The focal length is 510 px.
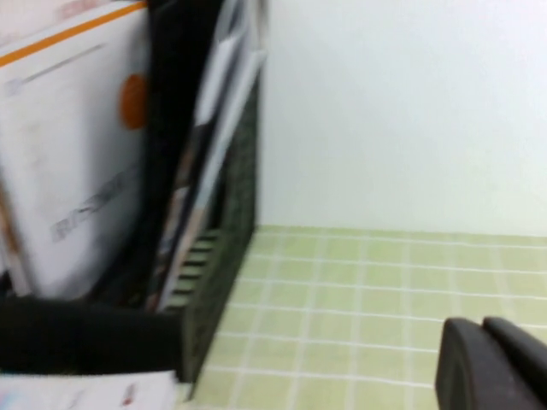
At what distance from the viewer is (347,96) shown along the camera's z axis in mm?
544

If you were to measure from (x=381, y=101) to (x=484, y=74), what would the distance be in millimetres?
99

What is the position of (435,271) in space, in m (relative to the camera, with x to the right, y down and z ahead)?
(0.182, 0.065, 0.559)

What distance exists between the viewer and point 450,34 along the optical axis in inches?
19.37

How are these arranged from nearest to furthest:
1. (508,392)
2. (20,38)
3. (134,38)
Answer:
1. (508,392)
2. (20,38)
3. (134,38)

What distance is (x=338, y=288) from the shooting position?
0.55 meters

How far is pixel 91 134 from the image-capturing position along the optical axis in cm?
45.9

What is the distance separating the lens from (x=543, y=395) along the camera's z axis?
8.2cm

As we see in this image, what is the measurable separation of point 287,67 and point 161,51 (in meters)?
0.13

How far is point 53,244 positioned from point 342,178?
319mm

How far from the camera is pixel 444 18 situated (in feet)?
1.59

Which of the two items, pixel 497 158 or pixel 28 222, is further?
pixel 497 158

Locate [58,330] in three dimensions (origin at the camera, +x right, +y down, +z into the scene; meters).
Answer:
(-0.159, 0.091, 0.397)

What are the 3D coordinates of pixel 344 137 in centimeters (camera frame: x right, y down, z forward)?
(8.5, -8.2, 57.0)

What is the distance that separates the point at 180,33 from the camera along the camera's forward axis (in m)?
0.49

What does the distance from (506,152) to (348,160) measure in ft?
0.54

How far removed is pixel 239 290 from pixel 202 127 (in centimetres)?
24.2

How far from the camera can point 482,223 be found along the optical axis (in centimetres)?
60.2

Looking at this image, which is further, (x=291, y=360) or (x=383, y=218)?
(x=383, y=218)

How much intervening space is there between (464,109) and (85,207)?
384 millimetres

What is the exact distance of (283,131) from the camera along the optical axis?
1.895 feet

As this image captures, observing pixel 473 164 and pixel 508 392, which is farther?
pixel 473 164

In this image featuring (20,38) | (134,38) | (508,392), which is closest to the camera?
(508,392)
